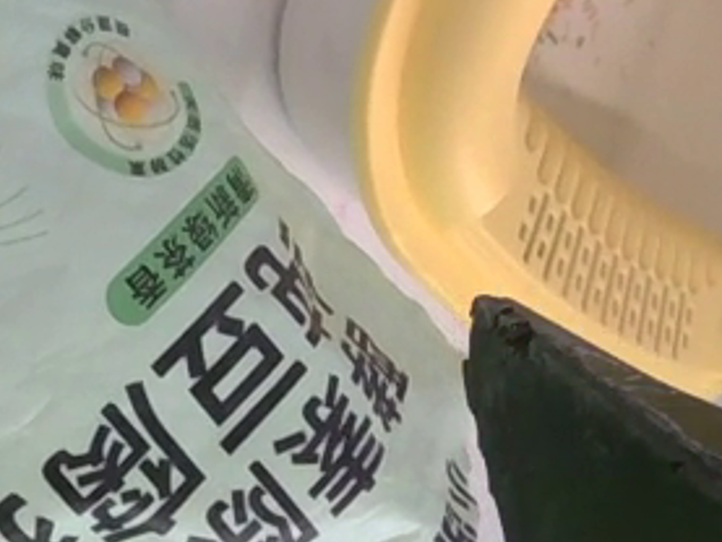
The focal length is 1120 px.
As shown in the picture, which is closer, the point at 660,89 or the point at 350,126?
the point at 350,126

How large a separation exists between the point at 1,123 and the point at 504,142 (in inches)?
6.66

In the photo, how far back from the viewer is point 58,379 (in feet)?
0.707

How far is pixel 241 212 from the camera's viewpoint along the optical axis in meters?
0.248

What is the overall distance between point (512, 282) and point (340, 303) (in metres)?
0.115

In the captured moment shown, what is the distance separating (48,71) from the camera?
225 millimetres

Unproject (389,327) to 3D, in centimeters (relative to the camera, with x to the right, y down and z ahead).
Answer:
(0.6, 1.4, 28.5)

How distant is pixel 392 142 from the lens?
33.7 cm

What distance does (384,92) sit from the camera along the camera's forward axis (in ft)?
1.088

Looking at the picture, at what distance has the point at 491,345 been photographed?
144mm

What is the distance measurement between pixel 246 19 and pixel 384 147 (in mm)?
88

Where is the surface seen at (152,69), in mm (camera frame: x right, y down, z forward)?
(-47, -45, 245)

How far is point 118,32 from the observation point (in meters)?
0.242

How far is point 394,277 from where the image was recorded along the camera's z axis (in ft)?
1.527

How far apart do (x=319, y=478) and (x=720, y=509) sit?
15.8 centimetres

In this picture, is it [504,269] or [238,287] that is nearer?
[238,287]

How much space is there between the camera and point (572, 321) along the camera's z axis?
0.401 meters

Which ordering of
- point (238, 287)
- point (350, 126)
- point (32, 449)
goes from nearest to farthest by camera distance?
1. point (32, 449)
2. point (238, 287)
3. point (350, 126)

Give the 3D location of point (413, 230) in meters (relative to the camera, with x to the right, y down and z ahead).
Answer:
(0.014, -0.013, 0.350)

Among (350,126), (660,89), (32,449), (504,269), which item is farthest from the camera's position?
(660,89)

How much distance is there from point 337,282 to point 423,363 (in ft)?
0.105

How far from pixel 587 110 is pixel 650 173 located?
52 mm
